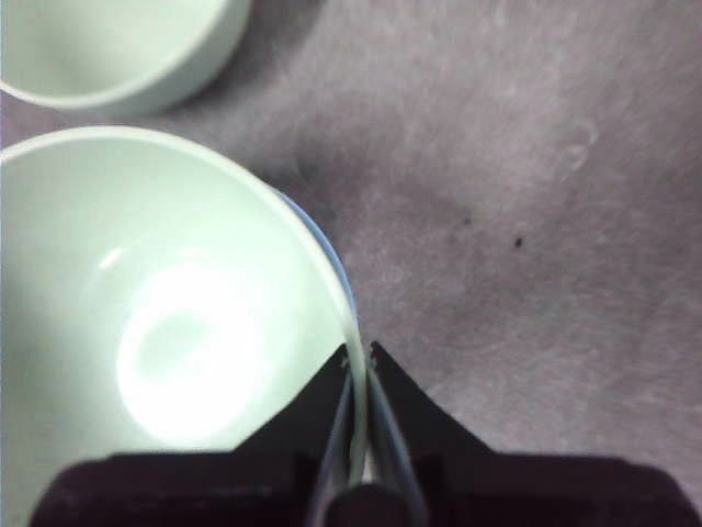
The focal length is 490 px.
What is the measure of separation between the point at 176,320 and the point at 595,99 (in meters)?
0.20

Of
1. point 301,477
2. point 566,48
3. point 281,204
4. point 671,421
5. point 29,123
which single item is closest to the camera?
point 301,477

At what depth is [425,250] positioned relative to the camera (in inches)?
8.77

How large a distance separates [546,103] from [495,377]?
12.3 cm

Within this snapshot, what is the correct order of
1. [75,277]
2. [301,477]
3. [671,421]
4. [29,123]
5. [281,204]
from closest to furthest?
[301,477]
[281,204]
[75,277]
[671,421]
[29,123]

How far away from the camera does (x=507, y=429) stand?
20.8cm

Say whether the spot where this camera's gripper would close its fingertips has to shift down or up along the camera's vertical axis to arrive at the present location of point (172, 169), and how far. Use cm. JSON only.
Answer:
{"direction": "up", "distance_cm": 6.0}

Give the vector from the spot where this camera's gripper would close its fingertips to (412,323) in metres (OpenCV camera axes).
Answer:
(0.023, -0.002, 0.096)

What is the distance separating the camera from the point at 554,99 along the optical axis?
0.22 meters

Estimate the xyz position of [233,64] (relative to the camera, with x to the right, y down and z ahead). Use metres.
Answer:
(-0.064, -0.099, 0.250)

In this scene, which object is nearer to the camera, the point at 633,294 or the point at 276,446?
the point at 276,446

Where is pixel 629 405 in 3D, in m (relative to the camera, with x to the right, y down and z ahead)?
(0.109, 0.058, 0.202)

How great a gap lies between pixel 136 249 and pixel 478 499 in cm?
16.6

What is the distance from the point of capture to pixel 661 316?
204mm

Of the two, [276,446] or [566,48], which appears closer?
[276,446]

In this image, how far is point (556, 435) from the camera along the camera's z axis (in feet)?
0.67

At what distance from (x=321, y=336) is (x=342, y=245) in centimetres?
7.0

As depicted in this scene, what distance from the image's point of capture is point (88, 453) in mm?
164

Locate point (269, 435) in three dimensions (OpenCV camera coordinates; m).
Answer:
(-0.015, 0.030, 0.084)

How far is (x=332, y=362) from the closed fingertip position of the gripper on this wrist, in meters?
0.01

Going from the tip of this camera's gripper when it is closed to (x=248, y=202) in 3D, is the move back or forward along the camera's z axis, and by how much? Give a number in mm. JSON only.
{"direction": "forward", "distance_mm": 46}

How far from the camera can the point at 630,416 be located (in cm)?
20.1

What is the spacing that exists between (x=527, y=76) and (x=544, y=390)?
0.456 feet

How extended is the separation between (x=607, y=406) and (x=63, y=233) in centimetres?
21.6

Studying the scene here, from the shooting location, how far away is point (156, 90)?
203 millimetres

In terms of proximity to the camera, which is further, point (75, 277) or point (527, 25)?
point (527, 25)

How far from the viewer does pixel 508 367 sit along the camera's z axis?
0.21 metres
